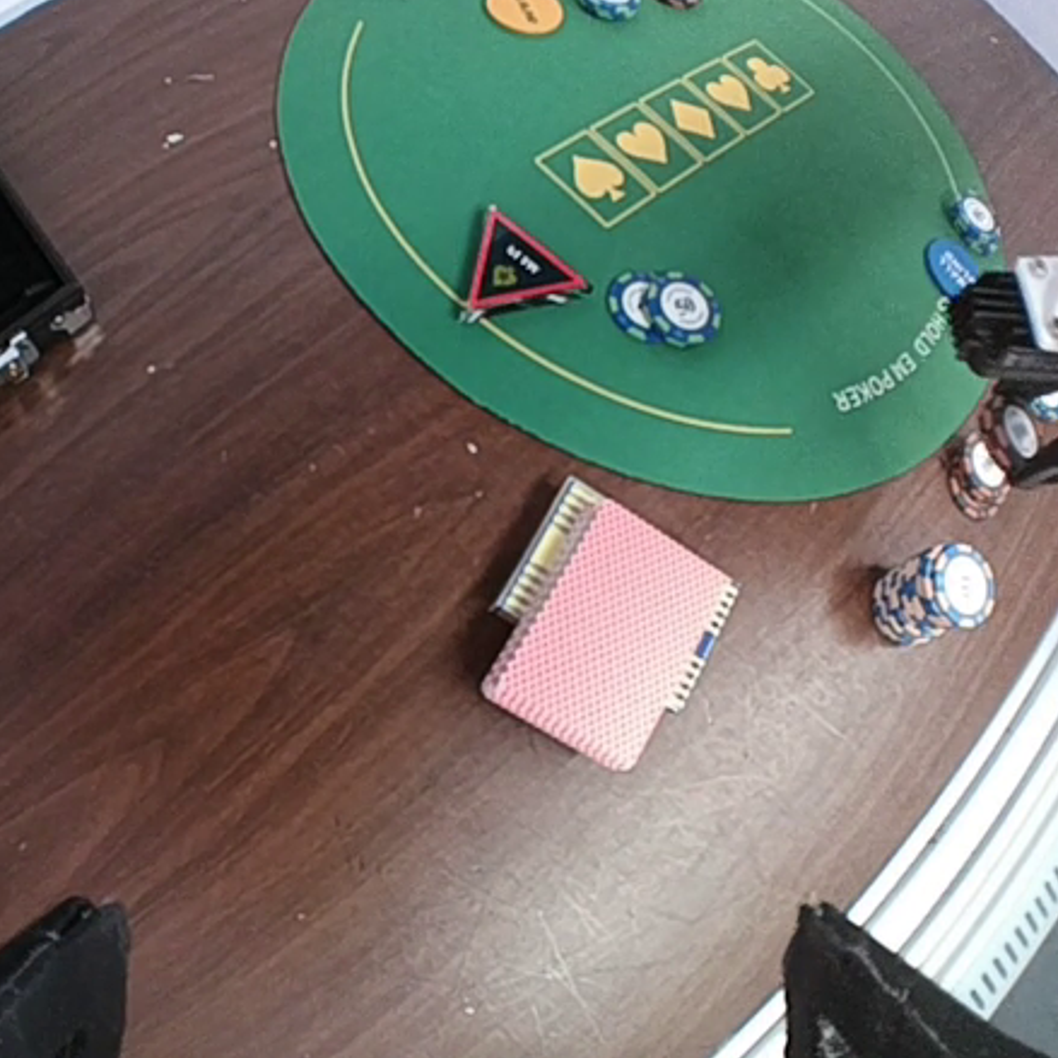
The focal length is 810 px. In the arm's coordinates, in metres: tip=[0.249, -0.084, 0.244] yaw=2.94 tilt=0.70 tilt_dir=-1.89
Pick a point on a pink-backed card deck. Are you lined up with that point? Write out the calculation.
Pink-backed card deck: at (608, 656)
Going straight down, the gripper lands at: (390, 821)
Offset right in the picture ≈ 0.083 m
Offset up in the picture ≈ 0.066 m
Picture right, in the arm's axes = (cos(yaw), sin(yaw)) = (cos(2.94), sin(2.94)) = (-0.980, 0.200)
Picture up, in the arm's axes = (-sin(yaw), cos(yaw)) = (-0.200, -0.980)
Move = offset right · picture right + offset up · picture up = 0.083 · (-0.980, 0.200) + 0.066 · (-0.200, -0.980) = (-0.095, -0.048) m
Goal = tip + move = (0.249, -0.084) + (-0.095, -0.048) = (0.154, -0.132) m
Length of the move = √((-0.095)² + (-0.048)²) = 0.106 m
Lined up (within 0.02 m)? 0.106 ≥ 0.02, so no
